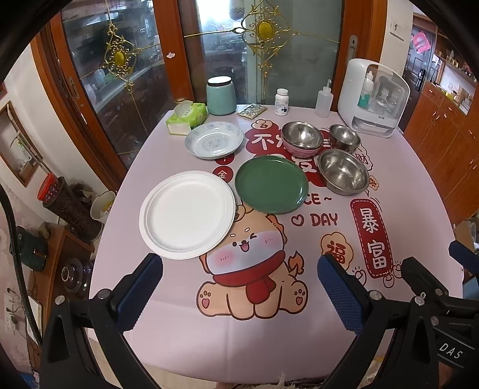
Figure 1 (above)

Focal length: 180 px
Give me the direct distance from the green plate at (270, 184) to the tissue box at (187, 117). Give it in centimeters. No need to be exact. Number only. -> 37
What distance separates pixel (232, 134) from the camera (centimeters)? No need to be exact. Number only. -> 55
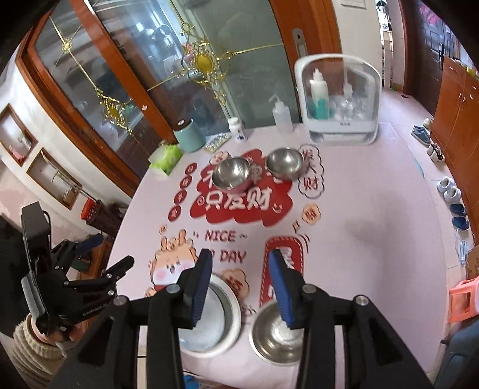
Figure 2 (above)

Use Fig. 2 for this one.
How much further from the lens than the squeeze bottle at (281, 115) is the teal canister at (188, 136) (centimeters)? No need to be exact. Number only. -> 13
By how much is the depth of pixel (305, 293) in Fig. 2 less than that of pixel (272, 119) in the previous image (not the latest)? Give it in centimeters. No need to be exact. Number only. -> 54
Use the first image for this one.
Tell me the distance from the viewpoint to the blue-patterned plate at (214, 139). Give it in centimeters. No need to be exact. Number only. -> 55
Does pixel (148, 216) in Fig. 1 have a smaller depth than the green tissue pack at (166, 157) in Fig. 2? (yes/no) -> Yes.
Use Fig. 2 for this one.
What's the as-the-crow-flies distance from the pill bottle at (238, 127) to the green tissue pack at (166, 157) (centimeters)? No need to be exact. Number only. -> 33
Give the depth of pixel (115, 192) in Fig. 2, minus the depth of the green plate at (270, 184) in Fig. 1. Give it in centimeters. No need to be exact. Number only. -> 104
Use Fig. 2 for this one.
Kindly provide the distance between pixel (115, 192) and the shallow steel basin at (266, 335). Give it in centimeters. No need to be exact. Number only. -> 177
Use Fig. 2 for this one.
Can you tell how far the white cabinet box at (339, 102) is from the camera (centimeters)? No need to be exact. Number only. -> 43
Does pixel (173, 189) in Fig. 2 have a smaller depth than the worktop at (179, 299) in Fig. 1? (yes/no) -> No.
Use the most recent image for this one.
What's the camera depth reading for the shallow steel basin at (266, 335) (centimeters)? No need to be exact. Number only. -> 33
